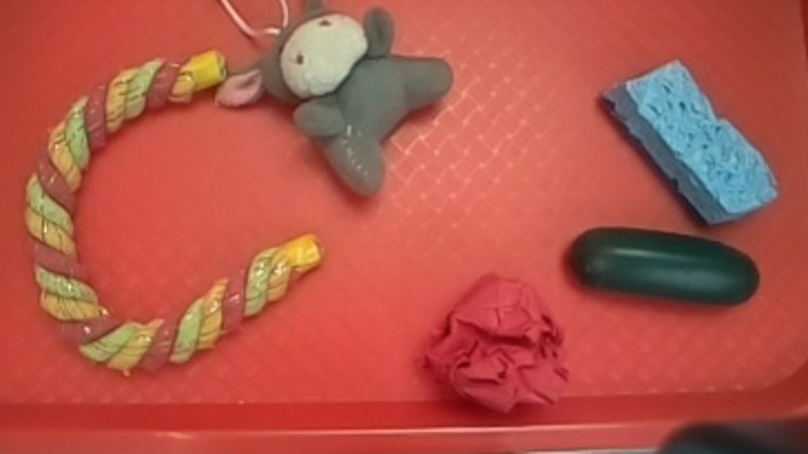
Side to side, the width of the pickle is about 27 mm.
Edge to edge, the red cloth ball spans 47 mm.
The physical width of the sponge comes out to 32 mm.
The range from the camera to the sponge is 287 mm.
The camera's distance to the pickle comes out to 280 mm.
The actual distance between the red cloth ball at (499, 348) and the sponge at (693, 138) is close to 118 mm.
